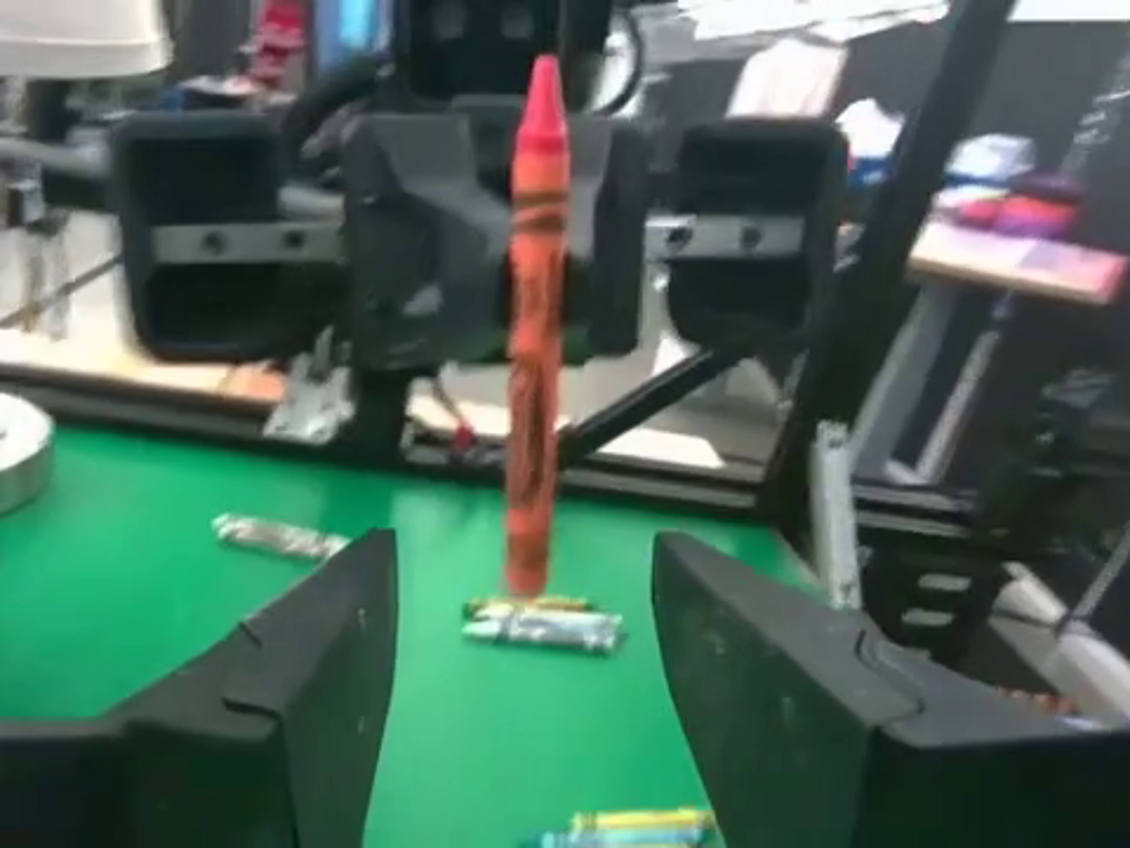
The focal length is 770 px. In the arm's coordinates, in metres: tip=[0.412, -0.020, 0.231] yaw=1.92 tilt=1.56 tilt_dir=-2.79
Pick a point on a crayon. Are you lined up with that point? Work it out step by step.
Crayon: pixel (542, 161)
Going straight down, the gripper lands: below the image
Offset right in the image ≈ -0.007 m
Offset up in the image ≈ 0.030 m
Image right, in the arm's axes = (cos(yaw), sin(yaw)) = (cos(1.92), sin(1.92)) = (-0.342, 0.940)
Image up, in the arm's axes = (-sin(yaw), cos(yaw)) = (-0.940, -0.342)
Move = offset right * image right + offset up * image up = -0.007 * (-0.342, 0.940) + 0.030 * (-0.940, -0.342) = (-0.026, -0.017) m
Goal = tip + move = (0.412, -0.020) + (-0.026, -0.017) = (0.386, -0.037) m
Distance to move = sqrt((-0.026)^2 + (-0.017)^2) = 0.031 m
Lined up (within 0.02 m)? 0.031 >= 0.02, so no
